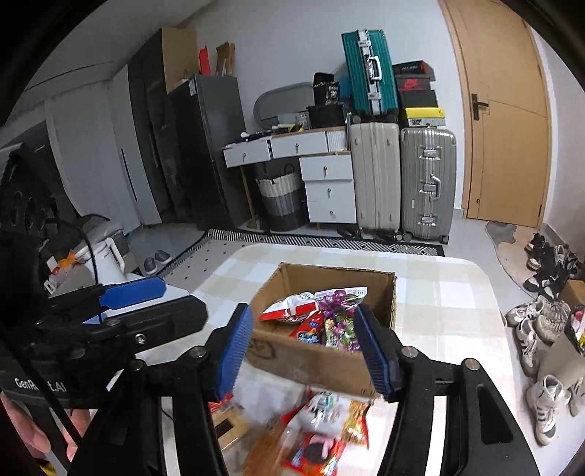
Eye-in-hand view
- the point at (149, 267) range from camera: 5.8 feet
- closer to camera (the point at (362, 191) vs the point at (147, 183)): the point at (362, 191)
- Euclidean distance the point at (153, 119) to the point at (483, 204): 12.6 feet
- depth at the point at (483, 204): 5.7 feet
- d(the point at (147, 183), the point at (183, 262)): 5.7 feet
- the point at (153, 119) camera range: 6.2 feet
